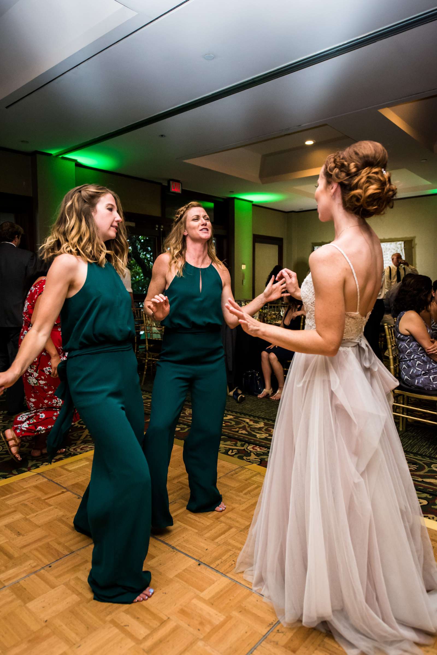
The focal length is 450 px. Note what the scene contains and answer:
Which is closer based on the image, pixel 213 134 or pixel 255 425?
pixel 255 425

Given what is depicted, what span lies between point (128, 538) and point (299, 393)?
871mm

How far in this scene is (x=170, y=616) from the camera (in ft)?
5.57

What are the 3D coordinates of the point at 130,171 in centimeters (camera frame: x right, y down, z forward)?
(-166, -294, 846)

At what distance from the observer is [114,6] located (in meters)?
3.69

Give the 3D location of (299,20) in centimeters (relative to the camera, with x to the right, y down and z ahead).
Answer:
(67, -254, 371)

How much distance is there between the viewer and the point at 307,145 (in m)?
8.23

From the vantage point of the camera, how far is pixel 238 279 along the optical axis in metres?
11.2

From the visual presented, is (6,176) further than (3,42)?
Yes

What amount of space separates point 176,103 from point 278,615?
17.6 feet

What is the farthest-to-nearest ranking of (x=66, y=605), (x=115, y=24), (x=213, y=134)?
1. (x=213, y=134)
2. (x=115, y=24)
3. (x=66, y=605)

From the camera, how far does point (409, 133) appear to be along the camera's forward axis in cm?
654

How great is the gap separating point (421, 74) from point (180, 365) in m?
4.21

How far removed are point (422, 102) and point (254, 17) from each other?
387cm

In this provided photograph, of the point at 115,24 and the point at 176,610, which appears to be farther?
the point at 115,24

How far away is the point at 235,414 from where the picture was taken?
4.46 m

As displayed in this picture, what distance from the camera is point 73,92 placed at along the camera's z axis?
16.4ft

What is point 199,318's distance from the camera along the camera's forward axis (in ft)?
7.86

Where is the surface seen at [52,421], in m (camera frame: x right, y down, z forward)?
(-1.22, 0.69, 3.30)

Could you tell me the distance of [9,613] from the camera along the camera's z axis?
68.0 inches

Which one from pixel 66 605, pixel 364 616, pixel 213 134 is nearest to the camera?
pixel 364 616

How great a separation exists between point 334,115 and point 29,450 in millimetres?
5177

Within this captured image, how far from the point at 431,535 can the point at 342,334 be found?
4.54 feet
